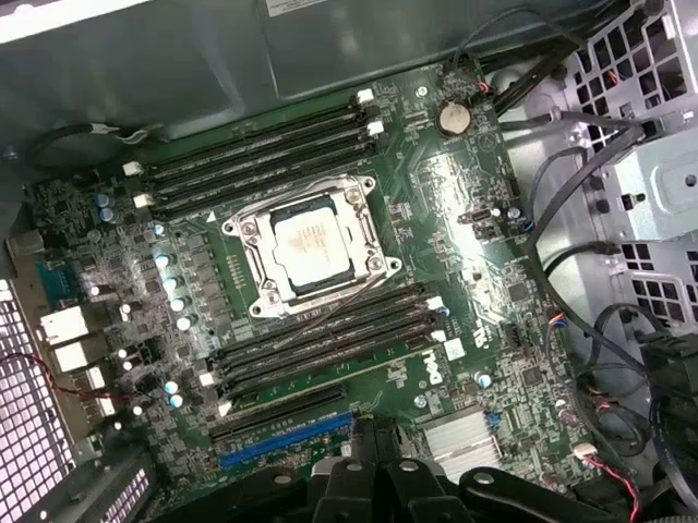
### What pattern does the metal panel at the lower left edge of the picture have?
It has a grid of small, regularly repeated openings.

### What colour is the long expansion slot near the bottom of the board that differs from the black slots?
Blue

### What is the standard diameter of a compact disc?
12 centimetres

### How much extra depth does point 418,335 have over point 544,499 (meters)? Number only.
0.200

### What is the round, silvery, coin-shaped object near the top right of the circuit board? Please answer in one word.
Battery

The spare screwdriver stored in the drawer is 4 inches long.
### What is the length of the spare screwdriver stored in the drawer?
4 inches

